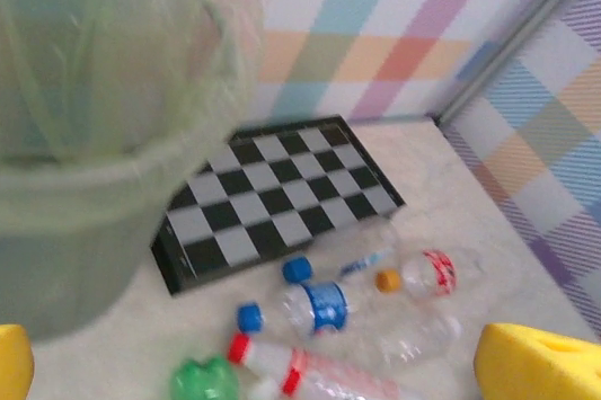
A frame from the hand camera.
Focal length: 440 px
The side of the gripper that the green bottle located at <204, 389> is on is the left.
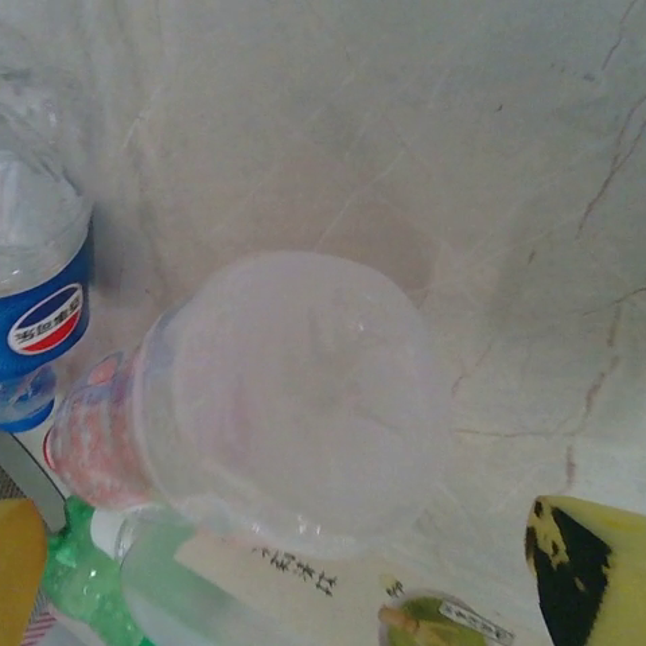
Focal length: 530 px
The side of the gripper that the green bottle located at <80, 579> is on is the left.
